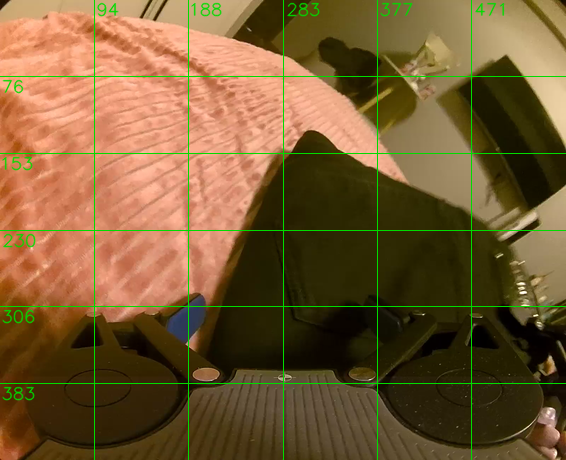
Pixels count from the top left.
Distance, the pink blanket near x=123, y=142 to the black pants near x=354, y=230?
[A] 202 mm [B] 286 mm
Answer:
A
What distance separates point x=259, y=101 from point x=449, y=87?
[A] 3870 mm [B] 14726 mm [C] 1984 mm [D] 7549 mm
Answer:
C
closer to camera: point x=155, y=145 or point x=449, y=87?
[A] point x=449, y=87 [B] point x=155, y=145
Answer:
B
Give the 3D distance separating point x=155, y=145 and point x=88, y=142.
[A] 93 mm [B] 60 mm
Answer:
B
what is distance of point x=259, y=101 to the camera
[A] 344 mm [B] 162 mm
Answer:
A
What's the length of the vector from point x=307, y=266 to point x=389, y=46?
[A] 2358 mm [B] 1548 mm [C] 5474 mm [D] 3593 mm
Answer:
A
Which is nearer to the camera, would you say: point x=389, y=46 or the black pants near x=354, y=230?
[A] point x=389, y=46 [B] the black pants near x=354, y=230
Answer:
B
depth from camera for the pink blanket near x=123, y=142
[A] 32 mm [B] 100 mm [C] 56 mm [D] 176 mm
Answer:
D
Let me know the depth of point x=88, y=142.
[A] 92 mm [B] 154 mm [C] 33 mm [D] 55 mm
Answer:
B
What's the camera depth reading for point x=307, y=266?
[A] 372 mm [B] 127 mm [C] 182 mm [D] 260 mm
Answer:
C
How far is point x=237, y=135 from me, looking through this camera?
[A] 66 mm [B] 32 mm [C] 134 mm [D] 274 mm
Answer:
D
